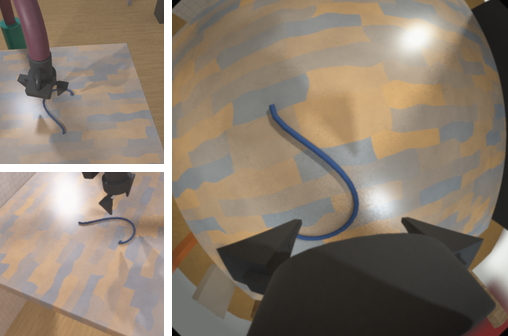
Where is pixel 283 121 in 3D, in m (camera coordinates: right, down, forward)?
(-0.053, -0.043, 0.123)

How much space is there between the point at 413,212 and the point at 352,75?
0.18 metres

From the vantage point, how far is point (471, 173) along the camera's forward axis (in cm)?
17.1

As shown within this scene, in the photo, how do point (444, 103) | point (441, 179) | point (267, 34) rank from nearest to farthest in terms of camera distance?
point (267, 34)
point (444, 103)
point (441, 179)

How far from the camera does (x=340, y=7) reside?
0.305 feet

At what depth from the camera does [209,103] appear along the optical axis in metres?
0.11

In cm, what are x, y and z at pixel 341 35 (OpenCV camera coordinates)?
(0.2, -14.1, 10.7)

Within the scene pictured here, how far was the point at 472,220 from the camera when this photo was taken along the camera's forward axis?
21.0cm

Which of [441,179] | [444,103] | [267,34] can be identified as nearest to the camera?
[267,34]

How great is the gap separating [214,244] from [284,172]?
213mm

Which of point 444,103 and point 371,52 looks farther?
point 444,103

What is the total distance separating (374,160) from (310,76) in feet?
0.35

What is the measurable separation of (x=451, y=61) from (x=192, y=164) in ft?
1.27

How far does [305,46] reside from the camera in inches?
4.23

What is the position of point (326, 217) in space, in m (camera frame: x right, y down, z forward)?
(-0.016, 0.057, 0.159)

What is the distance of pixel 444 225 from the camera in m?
0.19

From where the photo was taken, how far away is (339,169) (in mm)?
140

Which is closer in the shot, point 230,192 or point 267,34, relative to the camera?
point 267,34

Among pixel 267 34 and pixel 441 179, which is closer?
pixel 267 34

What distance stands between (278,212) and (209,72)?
7.87 inches

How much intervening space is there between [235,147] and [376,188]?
164 millimetres

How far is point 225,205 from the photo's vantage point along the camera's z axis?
0.14m

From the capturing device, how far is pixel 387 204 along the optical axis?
0.16 metres
